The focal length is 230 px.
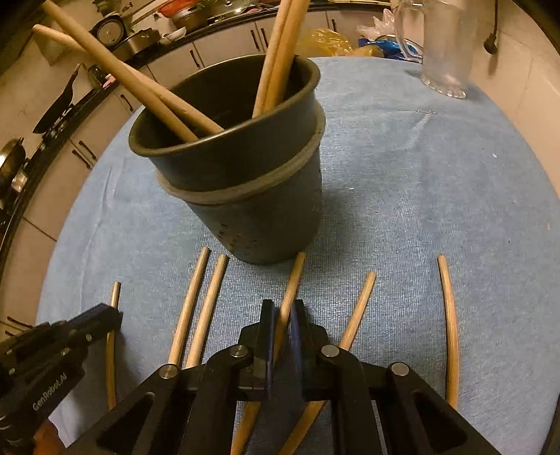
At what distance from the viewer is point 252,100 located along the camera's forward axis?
4.24 inches

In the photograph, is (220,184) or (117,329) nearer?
(220,184)

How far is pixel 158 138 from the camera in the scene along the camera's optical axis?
0.092 metres

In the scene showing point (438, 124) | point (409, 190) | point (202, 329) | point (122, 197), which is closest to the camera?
point (202, 329)

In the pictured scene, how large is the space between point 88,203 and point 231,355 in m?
0.332

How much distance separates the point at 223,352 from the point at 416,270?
0.117 metres

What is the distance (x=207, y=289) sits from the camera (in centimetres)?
14.3

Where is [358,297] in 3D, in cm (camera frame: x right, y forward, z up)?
(4.5, 11.9, -3.9)

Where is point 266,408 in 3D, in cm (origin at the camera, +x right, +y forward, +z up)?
(-0.7, 9.7, -10.0)

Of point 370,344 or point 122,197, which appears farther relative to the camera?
point 122,197

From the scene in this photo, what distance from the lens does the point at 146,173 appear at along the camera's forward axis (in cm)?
23.3

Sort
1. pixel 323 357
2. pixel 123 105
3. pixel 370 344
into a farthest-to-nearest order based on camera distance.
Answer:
pixel 123 105 → pixel 370 344 → pixel 323 357

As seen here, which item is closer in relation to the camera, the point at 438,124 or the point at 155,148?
the point at 155,148

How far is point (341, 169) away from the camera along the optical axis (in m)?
0.171

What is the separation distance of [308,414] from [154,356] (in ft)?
0.360

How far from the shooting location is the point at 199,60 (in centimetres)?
101.6

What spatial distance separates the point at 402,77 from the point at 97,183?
492mm

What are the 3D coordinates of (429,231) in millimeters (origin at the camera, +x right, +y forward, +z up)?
(102, 130, 0)

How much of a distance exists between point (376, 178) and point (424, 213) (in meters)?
0.046

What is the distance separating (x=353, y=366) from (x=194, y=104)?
14.2 cm

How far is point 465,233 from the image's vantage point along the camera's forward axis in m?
0.123

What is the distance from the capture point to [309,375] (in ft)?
0.211

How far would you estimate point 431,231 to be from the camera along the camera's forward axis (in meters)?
0.130
